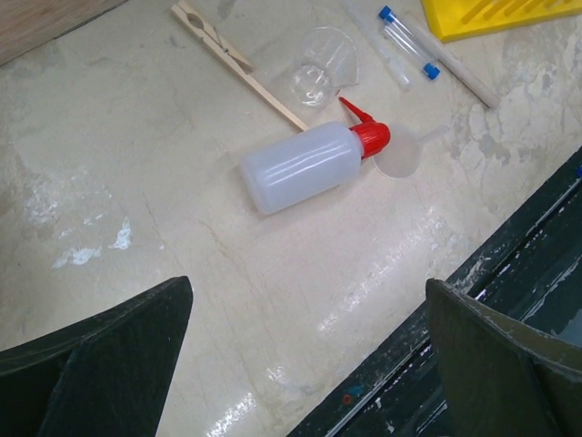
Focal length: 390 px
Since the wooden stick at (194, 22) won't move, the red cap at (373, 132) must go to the left in the image to meet it.
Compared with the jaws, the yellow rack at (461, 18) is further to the right in the image.
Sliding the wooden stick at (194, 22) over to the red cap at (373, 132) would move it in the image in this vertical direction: down.
